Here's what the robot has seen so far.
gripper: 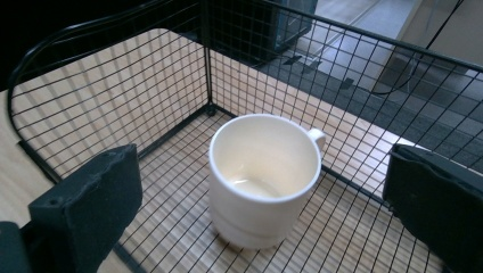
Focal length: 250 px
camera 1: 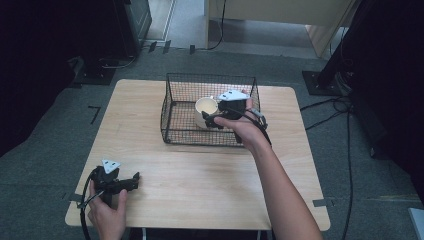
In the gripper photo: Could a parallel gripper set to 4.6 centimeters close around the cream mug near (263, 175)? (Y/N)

N

